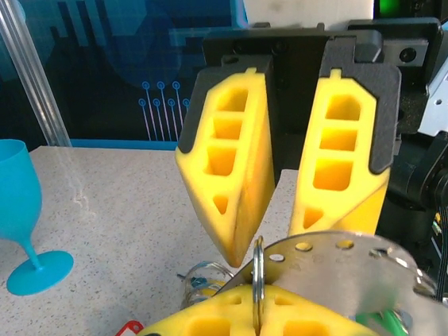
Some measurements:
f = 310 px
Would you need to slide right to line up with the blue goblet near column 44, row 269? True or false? false
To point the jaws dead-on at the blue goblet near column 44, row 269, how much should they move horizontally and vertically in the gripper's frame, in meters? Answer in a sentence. In the gripper frame, pointing the fingers straight at the blue goblet near column 44, row 269 calls for a shift of 0.274 m to the left and 0.196 m down.
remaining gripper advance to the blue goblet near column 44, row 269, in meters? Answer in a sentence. To be level with the blue goblet near column 44, row 269, the gripper must still advance 0.231 m.
